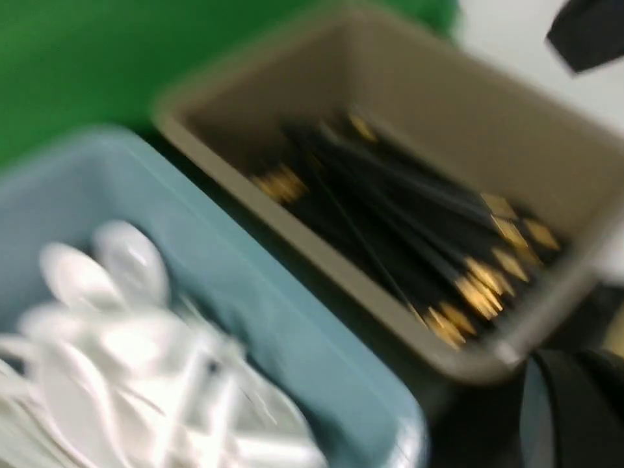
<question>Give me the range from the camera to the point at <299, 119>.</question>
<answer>509 millimeters</answer>
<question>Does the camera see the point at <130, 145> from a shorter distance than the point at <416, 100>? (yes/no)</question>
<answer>yes</answer>
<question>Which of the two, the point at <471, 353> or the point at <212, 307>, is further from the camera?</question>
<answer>the point at <212, 307></answer>
